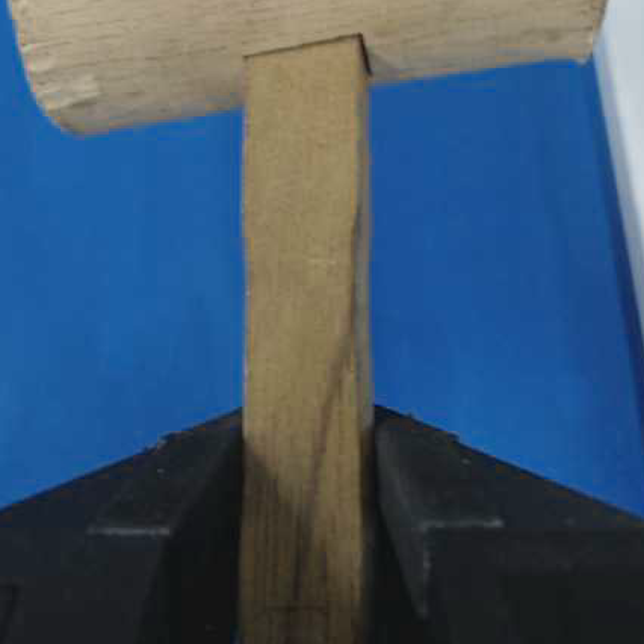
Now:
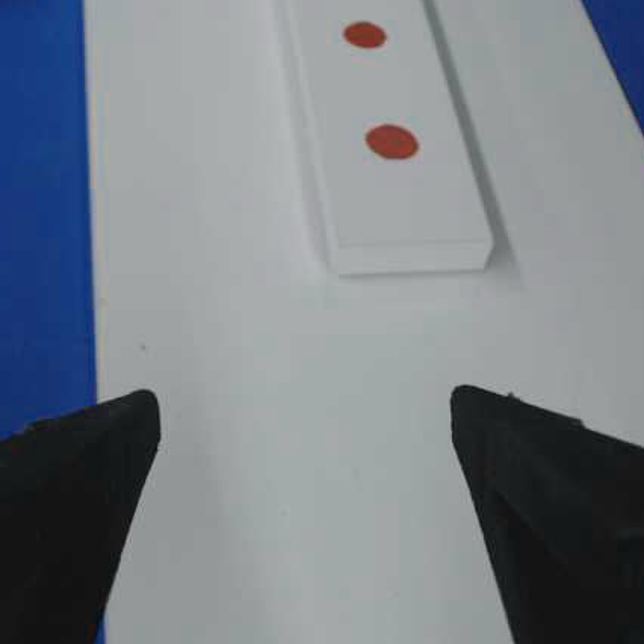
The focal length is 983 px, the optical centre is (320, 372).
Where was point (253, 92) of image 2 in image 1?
out of view
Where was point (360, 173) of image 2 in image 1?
out of view
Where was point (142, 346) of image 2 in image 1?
out of view
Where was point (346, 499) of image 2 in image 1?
out of view
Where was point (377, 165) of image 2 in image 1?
out of view
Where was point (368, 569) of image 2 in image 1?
out of view
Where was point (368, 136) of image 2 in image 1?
out of view
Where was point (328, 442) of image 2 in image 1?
out of view
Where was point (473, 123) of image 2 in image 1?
out of view
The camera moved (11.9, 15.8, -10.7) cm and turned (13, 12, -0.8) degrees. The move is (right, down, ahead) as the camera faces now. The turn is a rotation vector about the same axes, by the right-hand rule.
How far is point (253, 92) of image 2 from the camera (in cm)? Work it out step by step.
In image 1: out of view, so can't triangulate
Estimated depth ≈ 42.1 cm
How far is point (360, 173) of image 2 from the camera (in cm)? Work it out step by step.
In image 1: out of view, so can't triangulate
Estimated depth ≈ 36.3 cm
